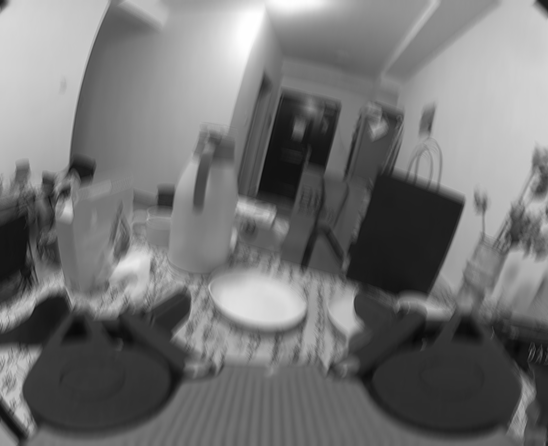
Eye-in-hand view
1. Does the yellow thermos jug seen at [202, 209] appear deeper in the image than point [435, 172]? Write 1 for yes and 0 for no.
0
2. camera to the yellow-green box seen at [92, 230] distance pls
Looks like 385 mm.
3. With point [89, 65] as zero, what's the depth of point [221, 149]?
My estimate is -2236 mm.
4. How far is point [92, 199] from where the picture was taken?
Close to 372 mm.
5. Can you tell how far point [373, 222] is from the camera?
Roughly 671 mm from the viewpoint.
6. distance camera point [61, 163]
That's 1964 mm.
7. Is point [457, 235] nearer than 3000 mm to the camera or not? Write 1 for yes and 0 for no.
1
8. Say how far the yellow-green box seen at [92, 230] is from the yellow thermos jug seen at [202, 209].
~229 mm
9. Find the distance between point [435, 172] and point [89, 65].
5031 mm or so.
